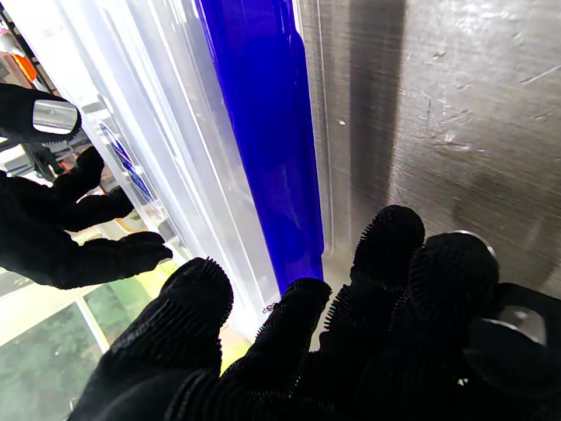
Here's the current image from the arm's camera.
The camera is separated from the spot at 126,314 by 585 millimetres.
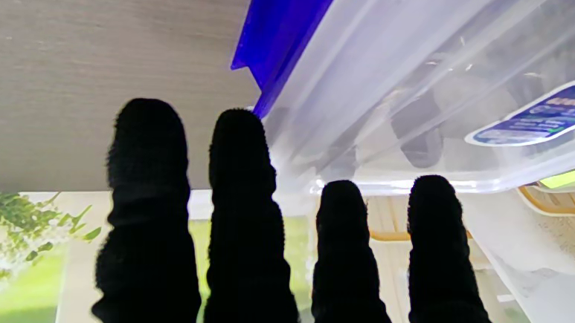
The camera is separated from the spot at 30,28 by 175 millimetres.
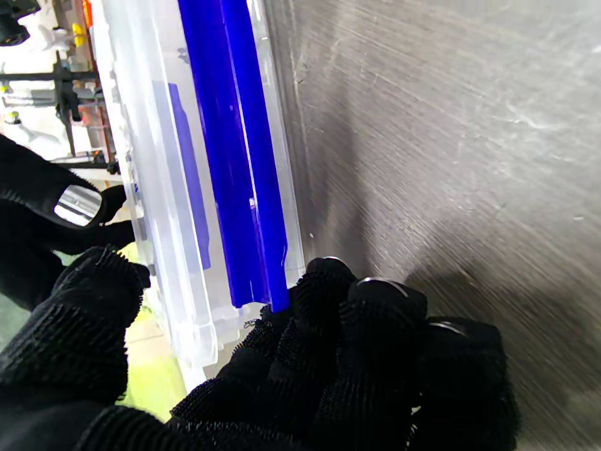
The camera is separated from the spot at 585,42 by 70 millimetres.
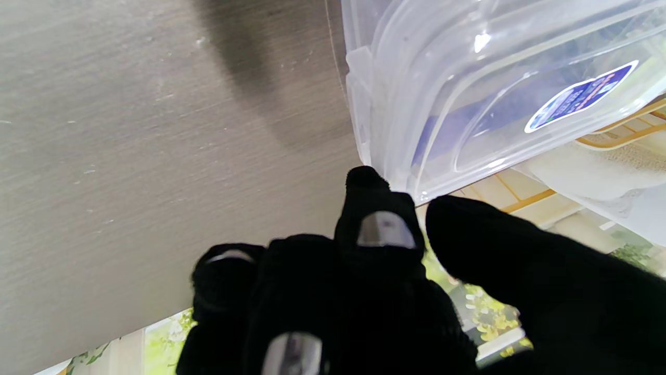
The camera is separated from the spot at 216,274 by 73 millimetres.
